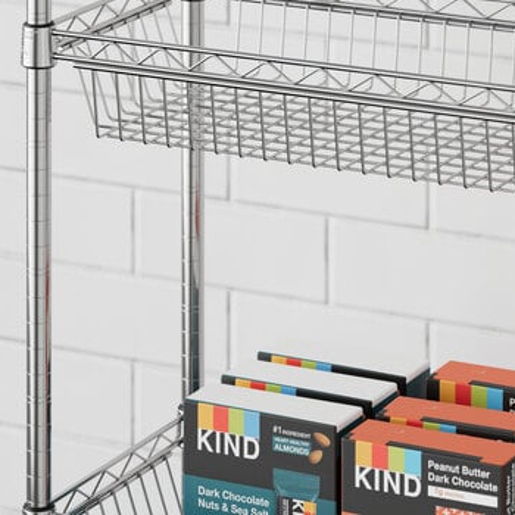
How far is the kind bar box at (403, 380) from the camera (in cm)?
408.4
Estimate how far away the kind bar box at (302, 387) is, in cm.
397.5
